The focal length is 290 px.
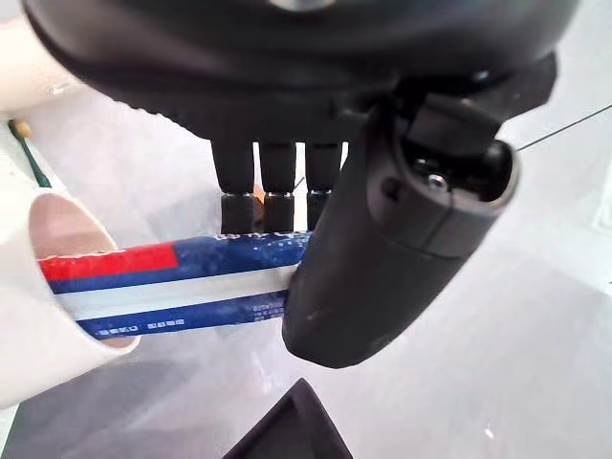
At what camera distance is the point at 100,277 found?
97 millimetres

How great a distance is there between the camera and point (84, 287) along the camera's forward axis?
0.316 feet

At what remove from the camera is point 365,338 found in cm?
8.1

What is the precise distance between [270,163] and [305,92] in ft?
0.199

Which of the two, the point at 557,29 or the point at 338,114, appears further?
the point at 338,114

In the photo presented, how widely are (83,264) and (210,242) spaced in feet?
0.138

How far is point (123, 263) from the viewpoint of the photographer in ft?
0.323

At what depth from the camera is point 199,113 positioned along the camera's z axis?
67 mm

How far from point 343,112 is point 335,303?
0.154ft

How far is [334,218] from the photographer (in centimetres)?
6.9

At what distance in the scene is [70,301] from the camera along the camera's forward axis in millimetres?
96

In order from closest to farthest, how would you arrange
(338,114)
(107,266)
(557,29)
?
(557,29) → (338,114) → (107,266)

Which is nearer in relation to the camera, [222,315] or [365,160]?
[365,160]

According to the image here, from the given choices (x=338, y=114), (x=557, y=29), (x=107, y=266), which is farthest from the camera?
(x=107, y=266)

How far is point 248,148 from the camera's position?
0.107 metres

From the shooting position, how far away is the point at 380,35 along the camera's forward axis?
0.047 meters

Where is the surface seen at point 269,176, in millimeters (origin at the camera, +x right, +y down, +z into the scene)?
(-16, -28, 123)

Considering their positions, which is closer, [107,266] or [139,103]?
[139,103]

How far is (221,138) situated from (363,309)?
0.061 m

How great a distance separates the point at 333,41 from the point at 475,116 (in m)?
0.030

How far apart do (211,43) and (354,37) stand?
0.025m

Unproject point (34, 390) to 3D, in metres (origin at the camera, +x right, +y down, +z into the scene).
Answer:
(-0.095, 0.052, 0.098)

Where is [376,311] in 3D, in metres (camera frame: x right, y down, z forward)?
(0.018, 0.018, 0.072)
